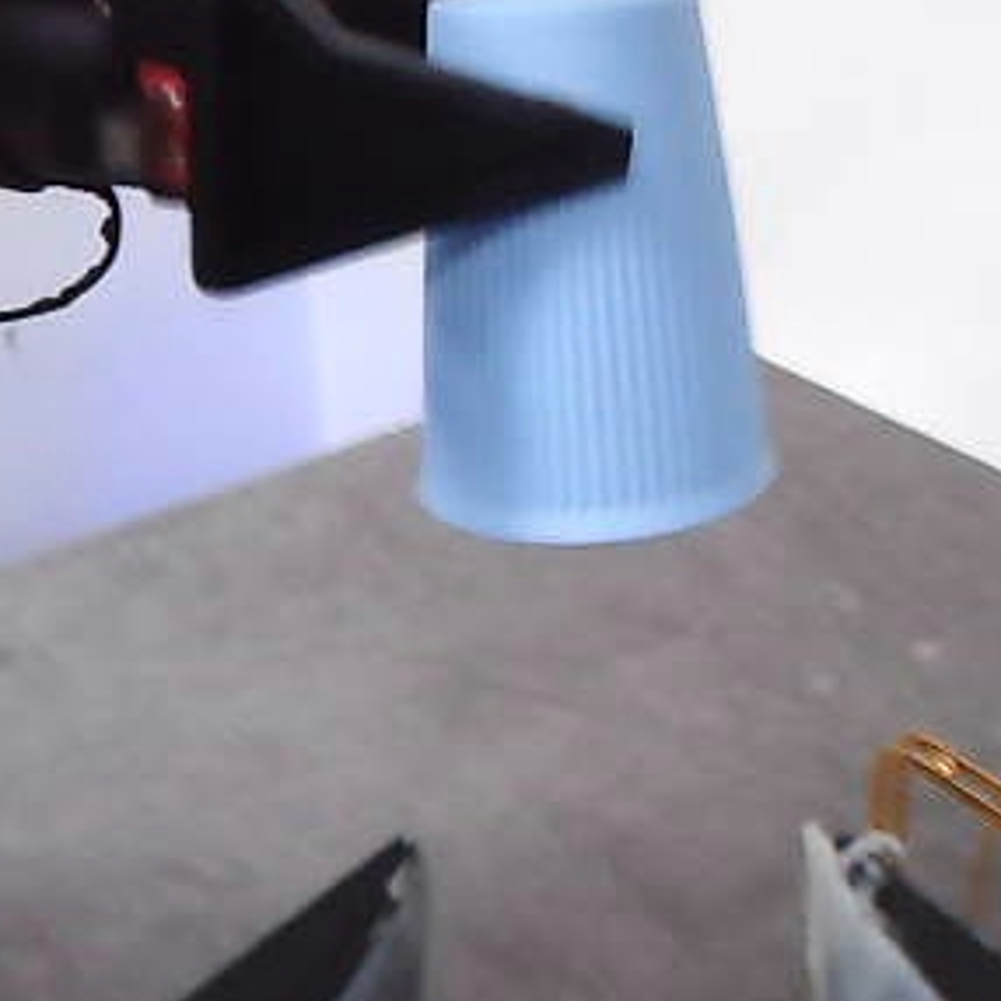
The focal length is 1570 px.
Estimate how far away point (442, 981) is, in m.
0.684
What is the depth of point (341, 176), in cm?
29.8
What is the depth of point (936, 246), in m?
1.027
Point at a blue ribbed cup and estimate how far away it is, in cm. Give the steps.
Pixel: (596, 386)
Opposite edges: (428, 262), (740, 262)
Size in the image = 740 - 428 = 312 px
Actual size: about 6.4 cm
Distance = focal length * actual size / size in the image = 1570 * 6.4 / 312 = 32.2 cm
